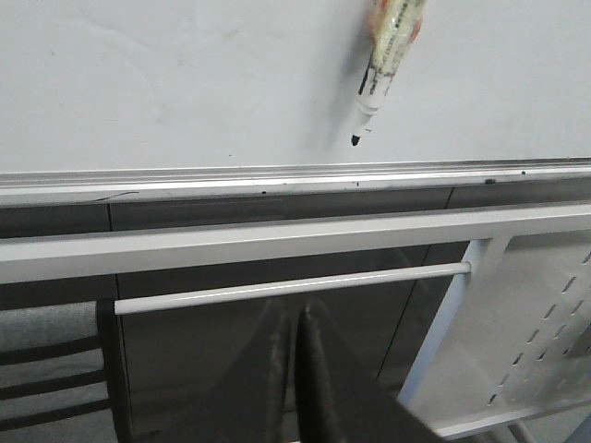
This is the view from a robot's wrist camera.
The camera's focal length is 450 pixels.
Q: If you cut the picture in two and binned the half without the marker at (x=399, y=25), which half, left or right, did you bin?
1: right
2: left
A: 2
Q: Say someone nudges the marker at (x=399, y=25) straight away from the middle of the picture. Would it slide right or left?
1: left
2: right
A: 2
